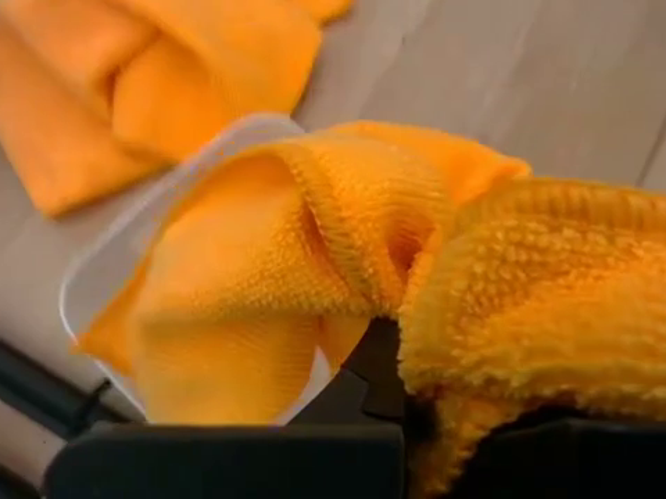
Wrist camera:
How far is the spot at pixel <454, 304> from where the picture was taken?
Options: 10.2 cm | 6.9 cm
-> 6.9 cm
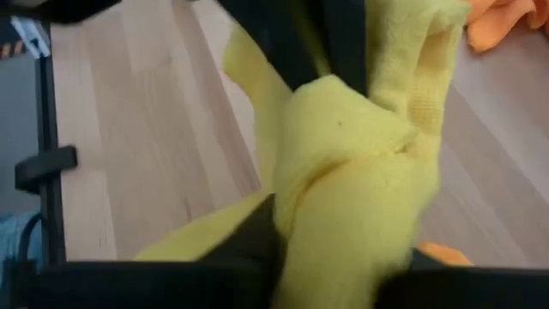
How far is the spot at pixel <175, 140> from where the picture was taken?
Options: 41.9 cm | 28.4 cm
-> 28.4 cm
